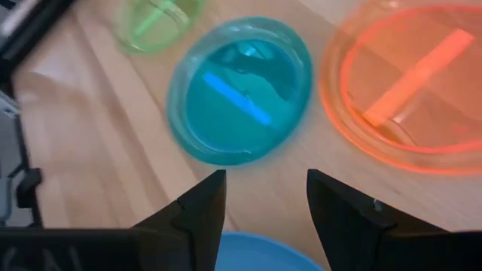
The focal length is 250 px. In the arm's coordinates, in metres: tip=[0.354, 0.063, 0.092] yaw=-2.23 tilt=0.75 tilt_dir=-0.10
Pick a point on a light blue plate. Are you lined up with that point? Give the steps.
Light blue plate: at (251, 252)
Where the gripper would land if lowered straight down: (310, 189)
Gap right in the image ≈ -0.043 m
Gap up in the image ≈ -0.047 m
Image right, in the arm's axes = (cos(yaw), sin(yaw)) = (cos(-2.23), sin(-2.23)) = (-0.612, -0.790)
Image up, in the arm's axes = (-sin(yaw), cos(yaw)) = (0.790, -0.612)
Move = gap right × image right + gap up × image up = -0.043 × (-0.612, -0.790) + (-0.047) × (0.790, -0.612) = (-0.011, 0.063) m
New position = tip + move = (0.354, 0.063) + (-0.011, 0.063) = (0.343, 0.126) m
Length of the move = √((-0.011)² + 0.063²) = 0.064 m
Lined up (within 0.02 m)? 0.064 ≥ 0.02, so no
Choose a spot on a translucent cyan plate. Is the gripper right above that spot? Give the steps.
Translucent cyan plate: at (239, 90)
Where the gripper would land if lowered straight down: (310, 189)
Gap right in the image ≈ -0.064 m
Gap up in the image ≈ 0.099 m
Image right, in the arm's axes = (cos(yaw), sin(yaw)) = (cos(-2.23), sin(-2.23)) = (-0.612, -0.790)
Image up, in the arm's axes = (-sin(yaw), cos(yaw)) = (0.790, -0.612)
Move = gap right × image right + gap up × image up = -0.064 × (-0.612, -0.790) + 0.099 × (0.790, -0.612) = (0.117, -0.010) m
New position = tip + move = (0.354, 0.063) + (0.117, -0.010) = (0.471, 0.053) m
Length of the move = √(0.117² + (-0.010)²) = 0.117 m
Lined up (within 0.02 m)? 0.117 ≥ 0.02, so no
